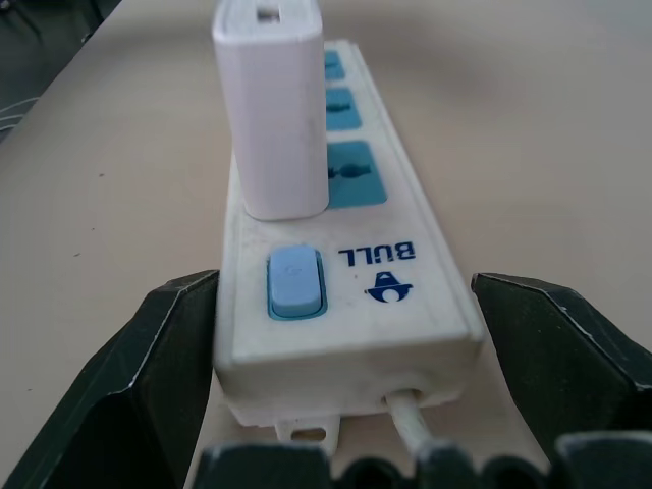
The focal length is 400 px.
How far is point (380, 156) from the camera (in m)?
0.135
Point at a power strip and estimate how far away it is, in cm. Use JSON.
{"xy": [397, 326], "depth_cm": 8.7}
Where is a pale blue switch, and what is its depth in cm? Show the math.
Position in the image: (292, 272)
Endpoints: (268, 284), (319, 279)
Span in pixels = √((319 - 268)² + (284 - 279)²) = 51 px
Physical span ≈ 1.2 cm
Depth = focal length · physical span / span in pixels = 400 · 1.2 / 51 = 9.4 cm
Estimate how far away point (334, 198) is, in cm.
11.8
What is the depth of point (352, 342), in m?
0.085
